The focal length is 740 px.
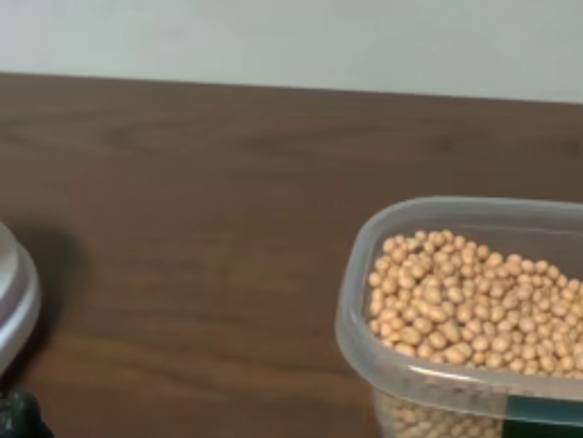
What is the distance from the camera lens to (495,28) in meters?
0.566

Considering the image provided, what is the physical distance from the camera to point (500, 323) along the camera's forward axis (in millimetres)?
277

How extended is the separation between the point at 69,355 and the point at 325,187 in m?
0.192

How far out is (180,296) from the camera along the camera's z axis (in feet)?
1.307

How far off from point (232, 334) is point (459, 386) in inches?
6.20

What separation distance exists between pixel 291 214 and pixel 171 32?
24.2cm

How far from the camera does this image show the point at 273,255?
1.387 feet

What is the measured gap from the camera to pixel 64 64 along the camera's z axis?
0.657m

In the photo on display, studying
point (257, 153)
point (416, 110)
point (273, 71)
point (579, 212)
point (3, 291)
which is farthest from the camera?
point (273, 71)

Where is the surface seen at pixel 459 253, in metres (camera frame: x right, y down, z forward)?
(0.073, 0.015, 0.312)

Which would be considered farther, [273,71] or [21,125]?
[273,71]

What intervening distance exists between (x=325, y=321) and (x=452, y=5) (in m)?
0.310

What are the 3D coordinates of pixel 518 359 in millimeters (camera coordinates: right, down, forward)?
(83, 51, 260)

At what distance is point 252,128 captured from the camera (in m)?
0.564

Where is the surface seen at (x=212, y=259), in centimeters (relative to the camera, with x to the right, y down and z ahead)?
(-4.2, 2.3, 42.4)

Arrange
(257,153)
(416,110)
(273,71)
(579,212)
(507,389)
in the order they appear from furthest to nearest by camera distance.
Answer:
(273,71) → (416,110) → (257,153) → (579,212) → (507,389)

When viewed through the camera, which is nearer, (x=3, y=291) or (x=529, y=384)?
(x=529, y=384)

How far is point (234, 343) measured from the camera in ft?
1.195

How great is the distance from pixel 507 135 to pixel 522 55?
82 mm

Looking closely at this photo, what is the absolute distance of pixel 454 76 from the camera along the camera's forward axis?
0.594m

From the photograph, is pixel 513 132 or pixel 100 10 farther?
pixel 100 10

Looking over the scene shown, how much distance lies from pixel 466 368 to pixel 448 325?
34 mm

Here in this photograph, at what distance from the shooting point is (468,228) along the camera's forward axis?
0.321 metres
